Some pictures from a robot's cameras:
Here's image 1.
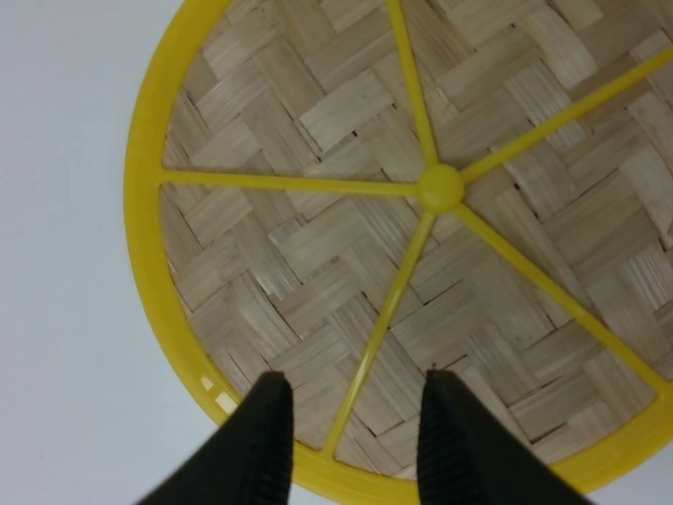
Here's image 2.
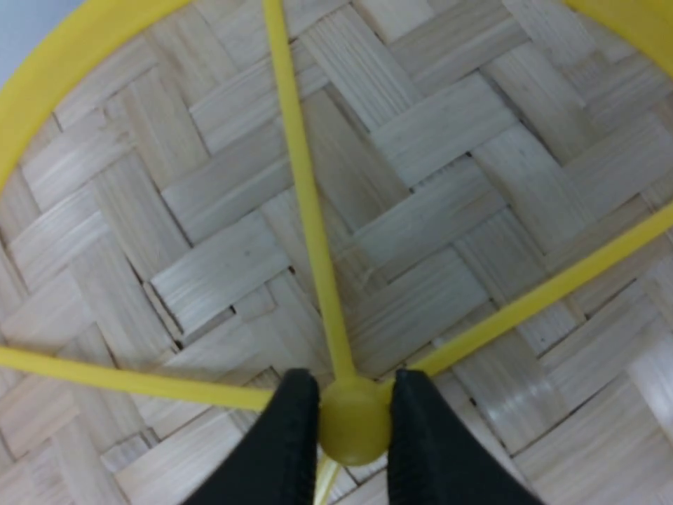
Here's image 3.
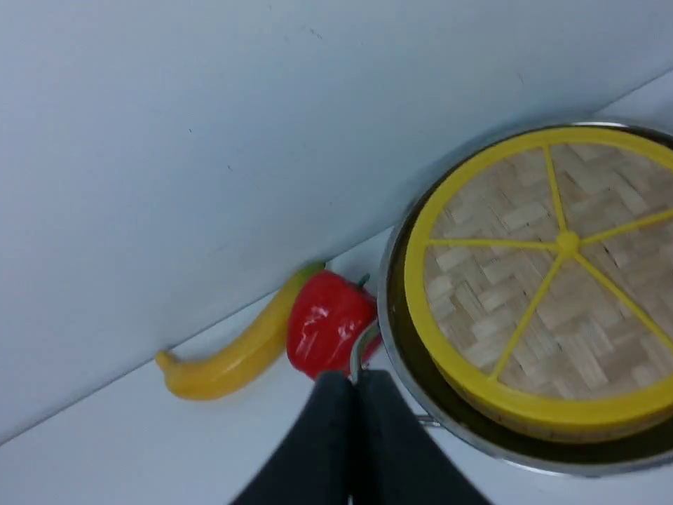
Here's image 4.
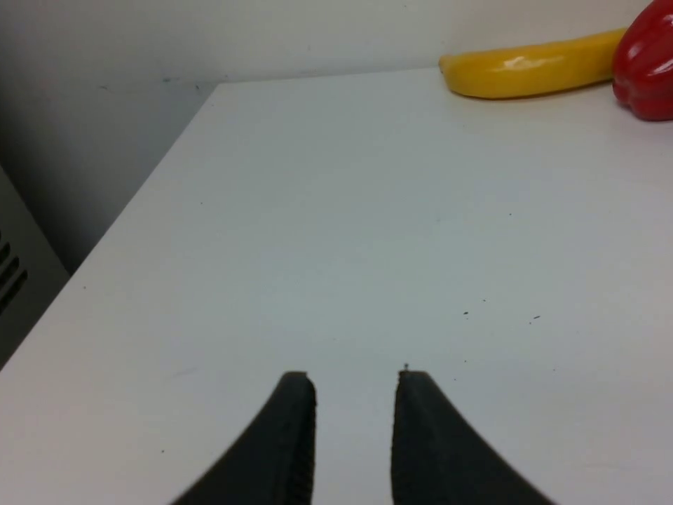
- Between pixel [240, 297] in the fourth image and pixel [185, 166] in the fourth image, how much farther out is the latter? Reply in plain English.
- Roughly 4.9 inches.
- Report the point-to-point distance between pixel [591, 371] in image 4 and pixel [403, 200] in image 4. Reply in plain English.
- The distance is about 6.5 inches.
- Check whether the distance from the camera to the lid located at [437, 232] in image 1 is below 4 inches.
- no
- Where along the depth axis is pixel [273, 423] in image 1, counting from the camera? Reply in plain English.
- Somewhere near 3.7 inches.
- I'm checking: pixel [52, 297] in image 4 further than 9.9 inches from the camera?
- yes
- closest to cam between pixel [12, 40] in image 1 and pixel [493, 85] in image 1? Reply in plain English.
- Closer: pixel [493, 85] in image 1
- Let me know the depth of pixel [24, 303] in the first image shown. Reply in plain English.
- Somewhere near 9.5 inches.
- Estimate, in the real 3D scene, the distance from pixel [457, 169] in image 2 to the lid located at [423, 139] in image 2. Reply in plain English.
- Just about 0.4 inches.
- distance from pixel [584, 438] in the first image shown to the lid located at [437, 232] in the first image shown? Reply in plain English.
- Approximately 3.3 inches.
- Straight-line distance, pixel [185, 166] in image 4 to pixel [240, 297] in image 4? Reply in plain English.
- roughly 6.5 inches
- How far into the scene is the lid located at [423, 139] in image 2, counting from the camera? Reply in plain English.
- I'd estimate 5.3 inches.
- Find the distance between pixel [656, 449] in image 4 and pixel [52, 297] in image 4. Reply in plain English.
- Just about 21.1 inches.
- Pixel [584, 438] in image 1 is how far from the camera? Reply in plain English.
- 8.2 inches, roughly.
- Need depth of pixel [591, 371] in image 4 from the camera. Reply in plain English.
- Maybe 11.0 inches.
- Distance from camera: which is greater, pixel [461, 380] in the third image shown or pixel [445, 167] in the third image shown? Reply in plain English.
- My answer is pixel [445, 167] in the third image shown.
